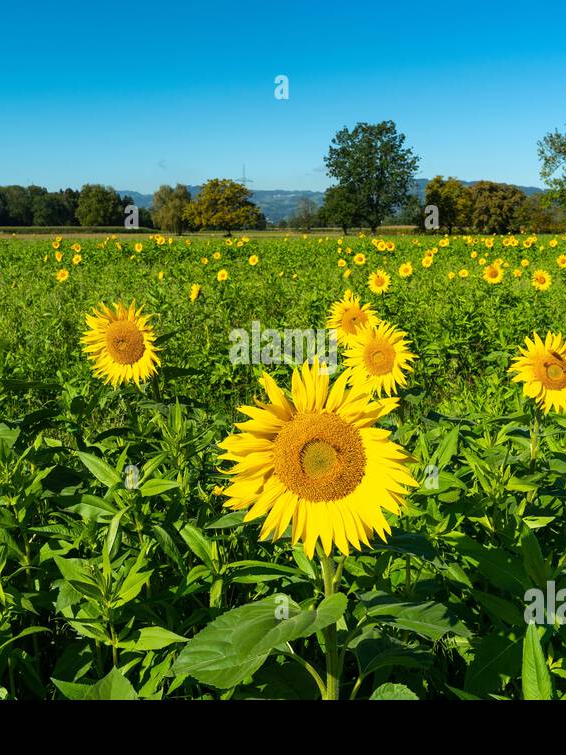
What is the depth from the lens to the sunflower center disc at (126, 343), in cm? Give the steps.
Edge pixels: (126, 322), (126, 365)
True size parallel to the image plane ≈ 24.2 cm
Apparent size = 365 − 322 = 43 px
Focal length ≈ 650 px
Depth = focal length × true size ÷ apparent size = 650 × 24.2 ÷ 43 = 365.8 cm
